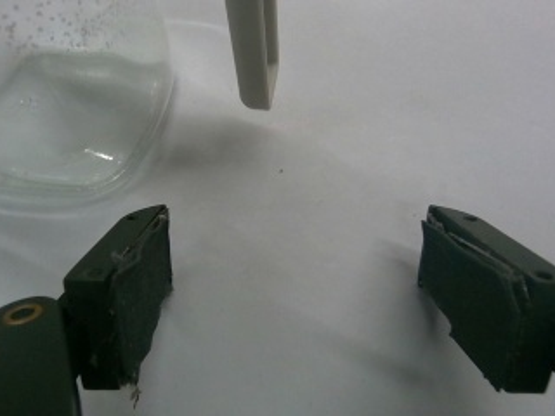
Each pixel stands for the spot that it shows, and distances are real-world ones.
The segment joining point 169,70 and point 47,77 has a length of 0.05 meters.
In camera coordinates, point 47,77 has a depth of 0.14 meters.
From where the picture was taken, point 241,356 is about 0.10 meters away.
